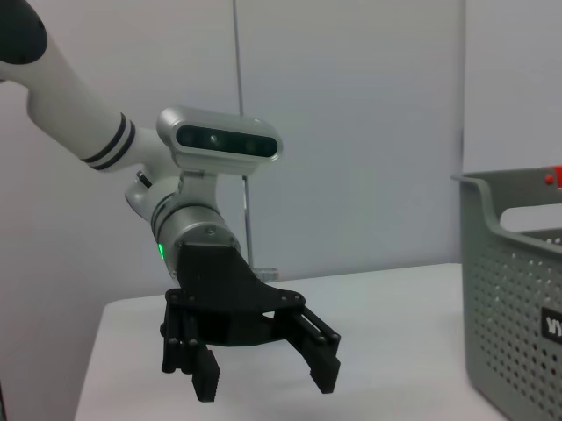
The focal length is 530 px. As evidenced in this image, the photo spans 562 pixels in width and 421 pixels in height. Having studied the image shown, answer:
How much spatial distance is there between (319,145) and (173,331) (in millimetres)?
549

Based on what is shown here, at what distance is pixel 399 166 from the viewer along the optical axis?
88.0 centimetres

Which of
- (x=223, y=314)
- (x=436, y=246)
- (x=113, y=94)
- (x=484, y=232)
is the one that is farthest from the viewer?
(x=436, y=246)

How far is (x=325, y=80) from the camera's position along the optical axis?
32.90 inches

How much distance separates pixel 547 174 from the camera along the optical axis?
1.754 ft

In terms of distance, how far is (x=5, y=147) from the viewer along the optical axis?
2.503ft

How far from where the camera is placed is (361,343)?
0.599 metres

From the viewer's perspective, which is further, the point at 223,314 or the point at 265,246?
the point at 265,246

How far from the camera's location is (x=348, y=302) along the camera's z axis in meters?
0.736

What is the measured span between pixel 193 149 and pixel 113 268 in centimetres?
46.0

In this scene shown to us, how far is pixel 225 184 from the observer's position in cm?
83.5

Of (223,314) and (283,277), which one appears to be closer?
(223,314)

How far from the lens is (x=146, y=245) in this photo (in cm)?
82.4

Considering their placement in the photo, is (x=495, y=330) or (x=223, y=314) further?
(x=495, y=330)

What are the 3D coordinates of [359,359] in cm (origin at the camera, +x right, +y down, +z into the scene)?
(7.6, 15.4, 55.8)

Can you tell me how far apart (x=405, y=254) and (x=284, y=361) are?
0.409 metres

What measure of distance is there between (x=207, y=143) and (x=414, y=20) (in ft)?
1.806

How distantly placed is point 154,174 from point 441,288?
17.80 inches

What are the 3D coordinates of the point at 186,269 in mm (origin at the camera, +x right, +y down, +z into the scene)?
(-77, 45, 411)

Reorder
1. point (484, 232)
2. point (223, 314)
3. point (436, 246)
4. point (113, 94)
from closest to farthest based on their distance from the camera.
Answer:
point (223, 314) < point (484, 232) < point (113, 94) < point (436, 246)

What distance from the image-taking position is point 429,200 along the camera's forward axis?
2.952 ft

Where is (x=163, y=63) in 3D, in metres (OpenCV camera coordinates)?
(-0.181, -0.219, 0.787)

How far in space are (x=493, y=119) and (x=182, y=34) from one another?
489 mm
